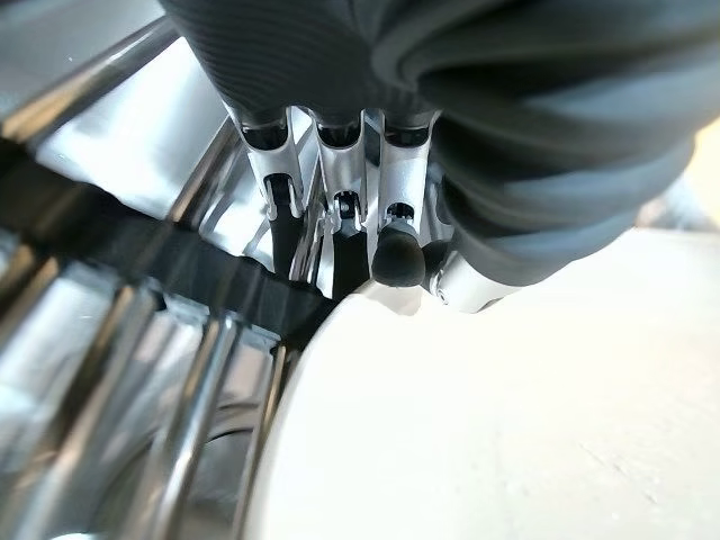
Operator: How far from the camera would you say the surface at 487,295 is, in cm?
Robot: About 8.6 cm.
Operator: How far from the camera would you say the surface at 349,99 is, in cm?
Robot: About 7.1 cm.
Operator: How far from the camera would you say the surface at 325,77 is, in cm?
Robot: About 6.6 cm.
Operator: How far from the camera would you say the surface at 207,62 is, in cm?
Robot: About 6.8 cm.
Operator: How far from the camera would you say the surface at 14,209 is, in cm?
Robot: About 8.2 cm.
